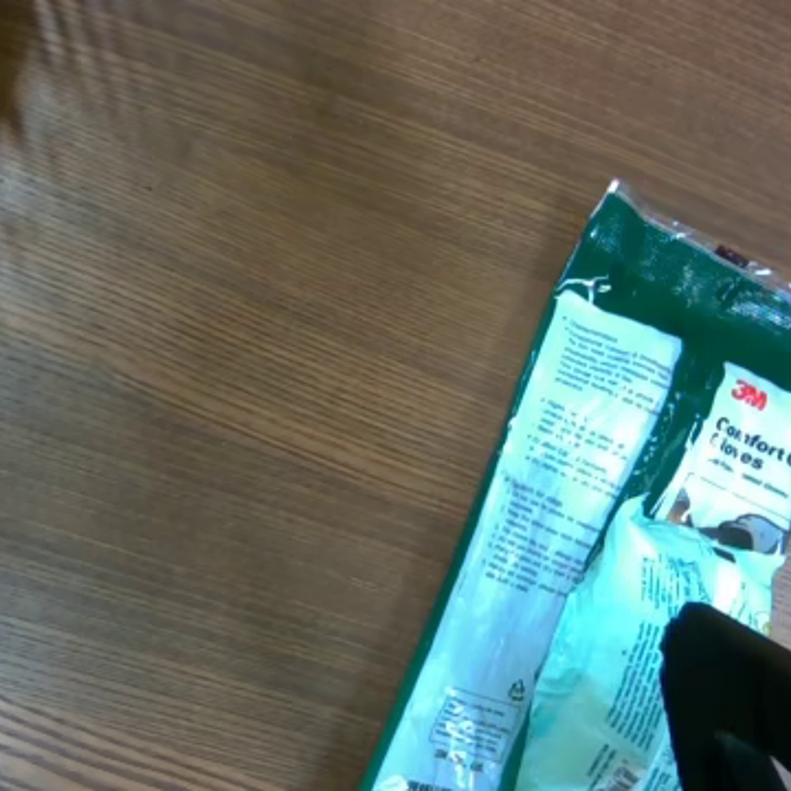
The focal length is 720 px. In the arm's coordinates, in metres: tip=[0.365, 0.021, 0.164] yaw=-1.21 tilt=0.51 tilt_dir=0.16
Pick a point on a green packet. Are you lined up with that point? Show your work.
Green packet: at (684, 387)
Where the gripper would land: (238, 504)
Gap right in the picture ≈ 0.174 m
Gap up in the picture ≈ 0.047 m
Picture right, in the arm's axes = (cos(yaw), sin(yaw)) = (cos(-1.21), sin(-1.21)) = (0.353, -0.936)
Picture up, in the arm's axes = (-sin(yaw), cos(yaw)) = (0.936, 0.353)
Move = gap right × picture right + gap up × picture up = 0.174 × (0.353, -0.936) + 0.047 × (0.936, 0.353) = (0.105, -0.146) m
New position = tip + move = (0.365, 0.021) + (0.105, -0.146) = (0.470, -0.125) m
Distance to move = √(0.105² + (-0.146)²) = 0.180 m
Lined up (within 0.02 m)? 0.180 ≥ 0.02, so no
